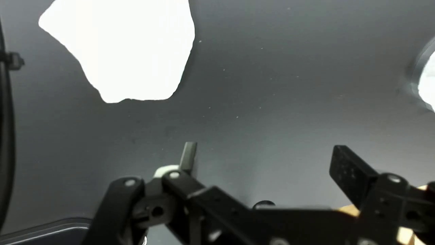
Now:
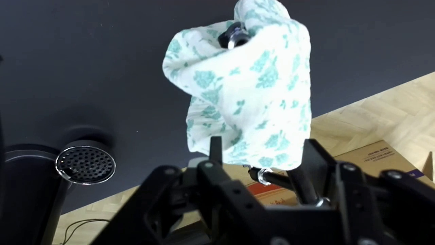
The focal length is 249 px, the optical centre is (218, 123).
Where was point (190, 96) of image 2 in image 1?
hidden
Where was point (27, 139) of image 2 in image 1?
[83, 215]
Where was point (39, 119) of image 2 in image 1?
[98, 202]
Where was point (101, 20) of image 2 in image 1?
[163, 146]
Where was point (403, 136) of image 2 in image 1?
hidden
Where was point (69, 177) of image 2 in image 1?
out of view
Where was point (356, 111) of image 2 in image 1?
hidden
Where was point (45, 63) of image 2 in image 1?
[117, 168]
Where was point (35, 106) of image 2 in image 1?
[98, 193]
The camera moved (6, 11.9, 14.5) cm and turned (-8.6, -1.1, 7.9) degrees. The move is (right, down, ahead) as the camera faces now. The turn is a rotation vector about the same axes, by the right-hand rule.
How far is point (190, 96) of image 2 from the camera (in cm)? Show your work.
In image 1: hidden, so can't triangulate
Estimated depth ≈ 42.2 cm
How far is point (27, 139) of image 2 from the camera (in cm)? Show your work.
In image 1: (83, 215)
Lens distortion: small
With the camera's turn undone = (83, 215) rotated by (8.6, 1.1, -7.9) degrees = (106, 190)
Parallax in x = 106 − 27 = 79 px
Pixels from centre = 106 − 218 = -112 px
Depth = (focal length × move right − pixels from centre × move ahead) ÷ parallax = (249 × 6 − (-112) × 14.5) ÷ 79 = (1494 − (-1624)) ÷ 79 = 3118 ÷ 79 = 39.5 cm
